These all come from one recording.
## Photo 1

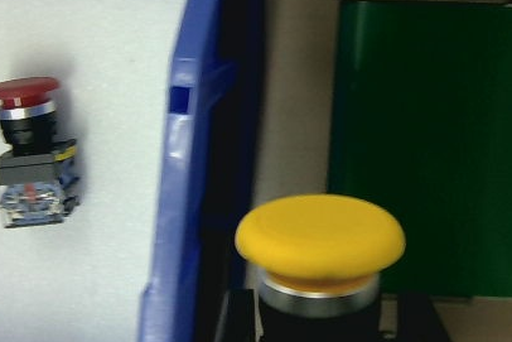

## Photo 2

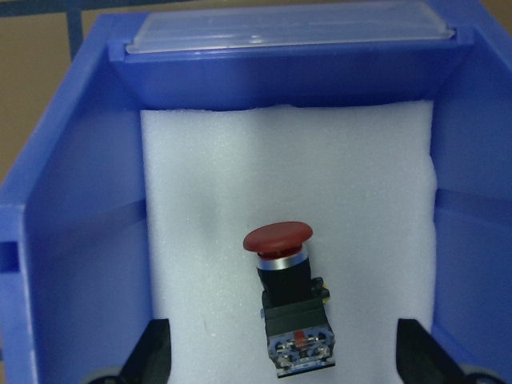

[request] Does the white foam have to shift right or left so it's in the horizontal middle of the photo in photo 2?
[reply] left
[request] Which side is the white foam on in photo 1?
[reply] left
